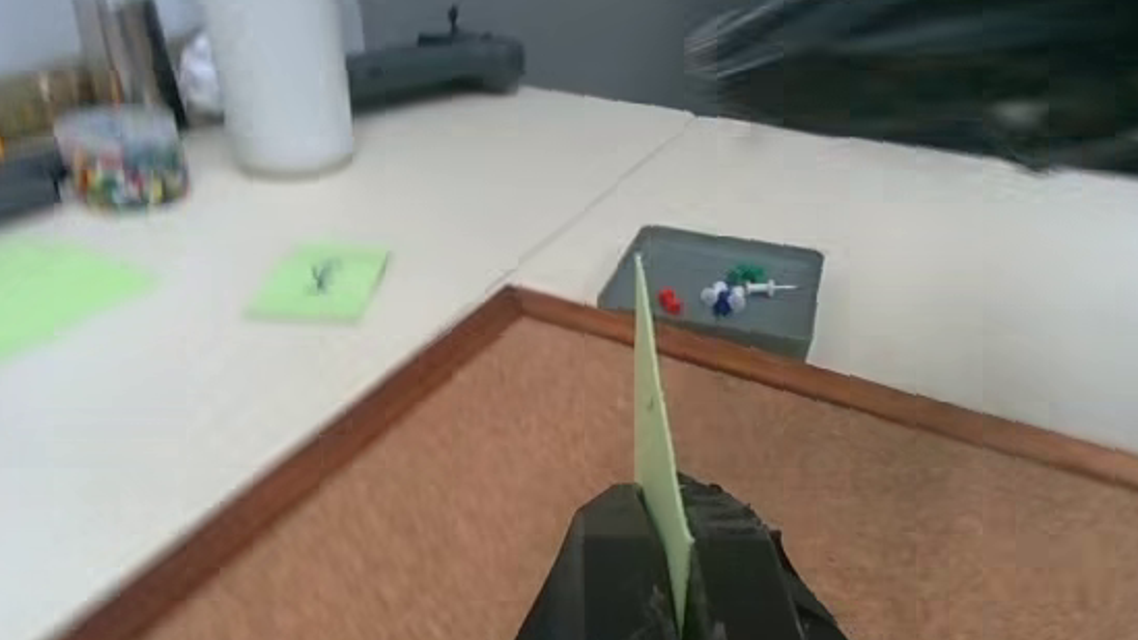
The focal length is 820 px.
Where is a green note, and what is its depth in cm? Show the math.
Location: (324, 280)
Edges: (267, 279), (375, 284)
Size in pixels = √((375 - 267)² + (284 - 279)²) = 108 px
Real size ≈ 4.9 cm
Distance = focal length · real size / size in pixels = 820 · 4.9 / 108 = 37.2 cm
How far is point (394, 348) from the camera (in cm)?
32.1
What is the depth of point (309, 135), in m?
0.474
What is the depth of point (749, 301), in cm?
36.0
